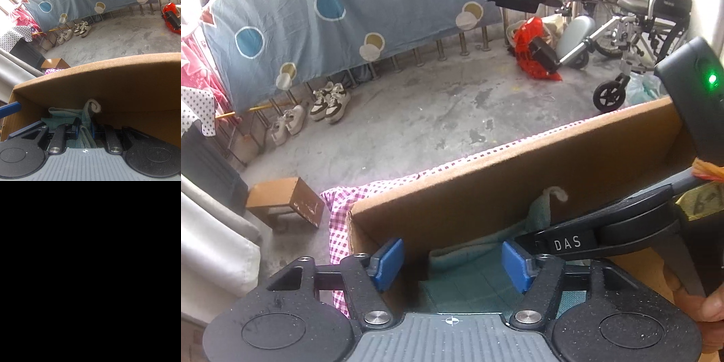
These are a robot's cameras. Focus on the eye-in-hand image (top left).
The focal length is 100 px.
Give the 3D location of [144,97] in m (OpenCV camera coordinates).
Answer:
(0.066, 0.008, 0.117)

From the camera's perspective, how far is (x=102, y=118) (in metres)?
0.186

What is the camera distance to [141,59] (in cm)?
7.7

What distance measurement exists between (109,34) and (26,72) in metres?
1.000

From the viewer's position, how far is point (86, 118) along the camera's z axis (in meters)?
0.122

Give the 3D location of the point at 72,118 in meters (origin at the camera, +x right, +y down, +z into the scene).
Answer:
(-0.030, 0.048, 0.170)

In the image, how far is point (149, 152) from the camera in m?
0.048

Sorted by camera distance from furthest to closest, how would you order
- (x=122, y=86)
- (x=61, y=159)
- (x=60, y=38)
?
(x=60, y=38) → (x=122, y=86) → (x=61, y=159)

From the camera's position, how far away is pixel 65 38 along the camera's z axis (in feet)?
4.609

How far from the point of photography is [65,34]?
1.415 meters

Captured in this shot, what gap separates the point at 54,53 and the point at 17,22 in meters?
0.954

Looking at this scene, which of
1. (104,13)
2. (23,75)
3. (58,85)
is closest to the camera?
(58,85)

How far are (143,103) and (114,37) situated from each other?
1.083 meters

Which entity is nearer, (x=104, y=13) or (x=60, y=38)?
(x=104, y=13)

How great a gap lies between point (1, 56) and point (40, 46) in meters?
0.974

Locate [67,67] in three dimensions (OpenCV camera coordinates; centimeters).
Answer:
(-22.7, -22.9, 100.0)

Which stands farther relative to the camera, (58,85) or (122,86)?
(58,85)

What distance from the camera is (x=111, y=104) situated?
0.150 m

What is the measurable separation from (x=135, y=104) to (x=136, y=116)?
0.112ft

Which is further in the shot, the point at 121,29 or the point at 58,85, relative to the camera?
the point at 121,29

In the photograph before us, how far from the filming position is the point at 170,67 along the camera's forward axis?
0.066 meters

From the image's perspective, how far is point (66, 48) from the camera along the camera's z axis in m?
1.328
